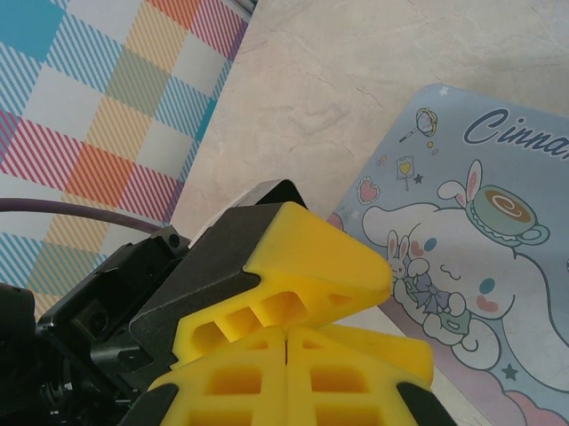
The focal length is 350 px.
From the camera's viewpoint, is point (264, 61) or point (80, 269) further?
point (80, 269)

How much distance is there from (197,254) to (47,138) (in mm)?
568

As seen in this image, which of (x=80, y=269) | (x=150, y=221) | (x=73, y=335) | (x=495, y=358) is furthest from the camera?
(x=150, y=221)

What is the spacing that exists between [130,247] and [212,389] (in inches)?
3.23

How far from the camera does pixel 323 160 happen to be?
381 mm

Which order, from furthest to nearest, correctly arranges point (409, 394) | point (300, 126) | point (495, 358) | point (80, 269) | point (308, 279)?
point (80, 269)
point (300, 126)
point (495, 358)
point (308, 279)
point (409, 394)

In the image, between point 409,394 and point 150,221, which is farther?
point 150,221

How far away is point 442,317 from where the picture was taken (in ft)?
0.57

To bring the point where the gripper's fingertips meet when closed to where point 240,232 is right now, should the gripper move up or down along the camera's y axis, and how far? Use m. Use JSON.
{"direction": "up", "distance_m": 0.029}

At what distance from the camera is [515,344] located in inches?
5.83

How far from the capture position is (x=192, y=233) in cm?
54.9

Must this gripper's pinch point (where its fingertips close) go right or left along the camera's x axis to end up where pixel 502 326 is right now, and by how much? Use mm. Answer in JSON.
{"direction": "right", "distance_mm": 97}

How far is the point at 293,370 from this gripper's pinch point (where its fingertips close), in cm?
2.6

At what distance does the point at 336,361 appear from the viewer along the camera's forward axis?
0.234ft

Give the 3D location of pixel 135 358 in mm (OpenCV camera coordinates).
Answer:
(-42, 42, 100)

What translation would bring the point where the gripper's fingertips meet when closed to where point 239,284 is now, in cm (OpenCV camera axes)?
(-1.2, -1.7, -0.4)

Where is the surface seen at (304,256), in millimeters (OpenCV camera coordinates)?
(6, 11, 93)

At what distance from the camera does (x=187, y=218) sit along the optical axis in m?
0.58

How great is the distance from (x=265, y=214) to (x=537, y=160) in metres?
0.14

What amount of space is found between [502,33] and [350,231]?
207 millimetres

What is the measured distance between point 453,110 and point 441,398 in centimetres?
18.5

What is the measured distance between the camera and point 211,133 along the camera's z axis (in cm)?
60.9

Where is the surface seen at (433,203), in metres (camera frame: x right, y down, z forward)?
(0.085, -0.006, 0.194)

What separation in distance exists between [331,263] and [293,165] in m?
0.33

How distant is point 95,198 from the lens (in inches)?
23.82

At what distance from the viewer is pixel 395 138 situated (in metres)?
0.23

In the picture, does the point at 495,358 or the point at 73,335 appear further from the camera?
the point at 495,358
